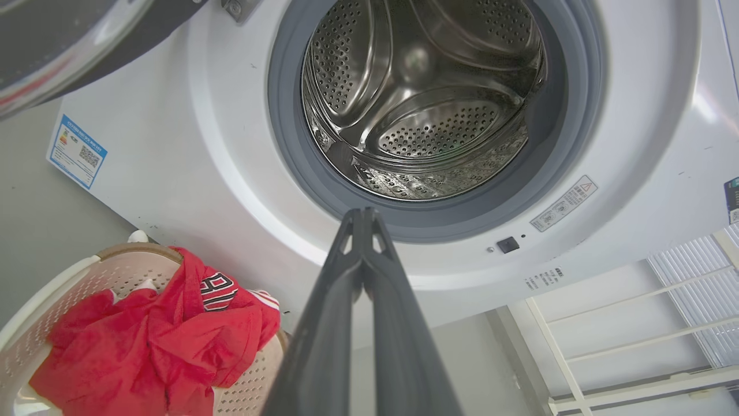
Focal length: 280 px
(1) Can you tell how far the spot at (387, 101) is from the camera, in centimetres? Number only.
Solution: 71.2
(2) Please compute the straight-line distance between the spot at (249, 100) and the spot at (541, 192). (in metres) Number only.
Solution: 0.358
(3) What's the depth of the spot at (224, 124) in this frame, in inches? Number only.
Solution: 13.6
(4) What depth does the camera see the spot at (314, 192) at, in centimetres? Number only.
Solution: 38.7
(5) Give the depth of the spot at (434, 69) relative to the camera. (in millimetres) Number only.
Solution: 649
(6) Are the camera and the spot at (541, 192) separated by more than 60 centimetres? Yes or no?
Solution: no
